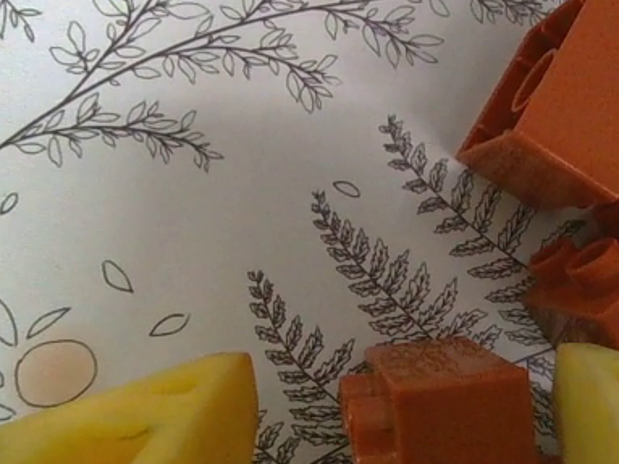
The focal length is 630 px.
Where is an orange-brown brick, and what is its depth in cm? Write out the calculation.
Location: (438, 450)
Edges: (352, 448), (534, 434)
Apparent size = √((534 − 352)² + (448 − 434)²) = 183 px
Physical size ≈ 2.5 cm
Distance = focal length × physical size / apparent size = 630 × 2.5 / 183 = 8.6 cm
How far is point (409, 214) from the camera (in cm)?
11.9
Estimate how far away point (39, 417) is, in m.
0.07
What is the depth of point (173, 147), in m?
0.11
